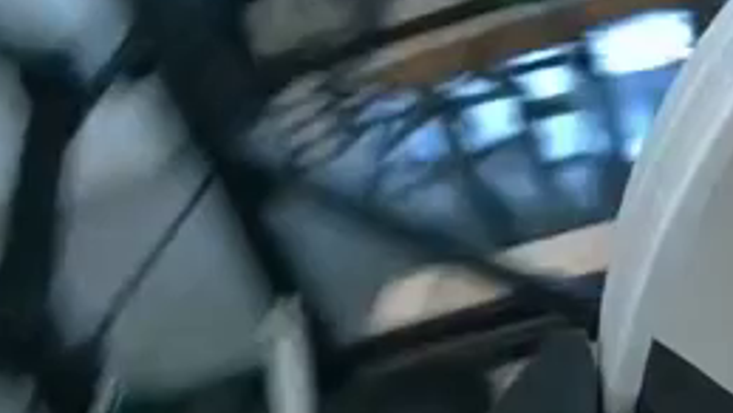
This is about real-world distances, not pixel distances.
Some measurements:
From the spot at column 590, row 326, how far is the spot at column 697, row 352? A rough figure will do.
approximately 62 centimeters
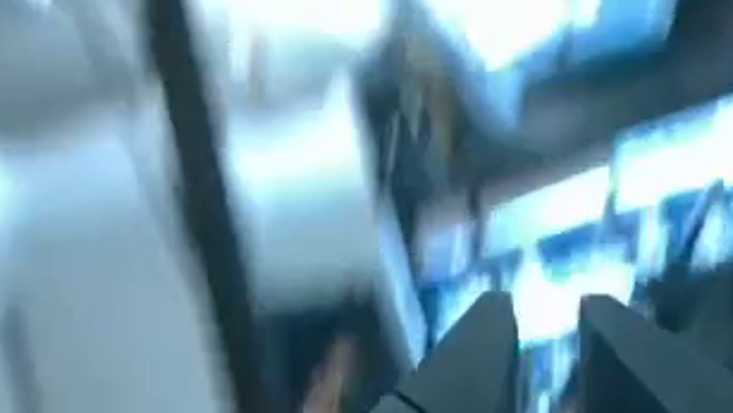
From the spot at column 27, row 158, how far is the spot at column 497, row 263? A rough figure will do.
approximately 231 centimeters
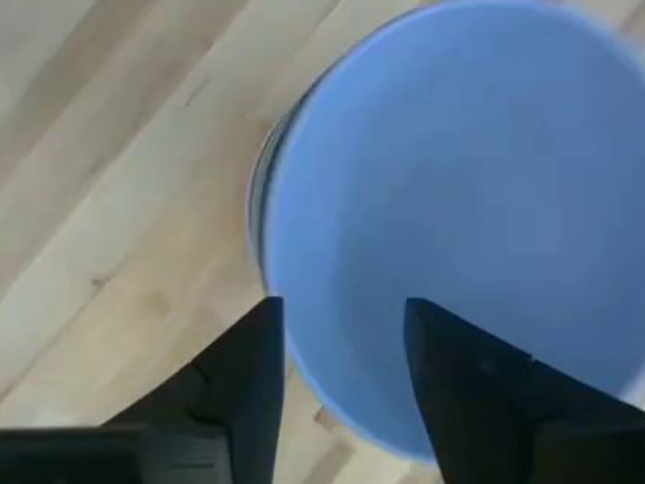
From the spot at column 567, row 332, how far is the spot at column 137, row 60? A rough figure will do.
approximately 29 centimeters
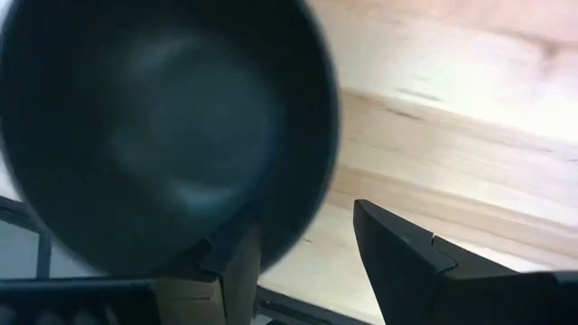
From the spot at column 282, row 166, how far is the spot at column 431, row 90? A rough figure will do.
approximately 9 centimeters
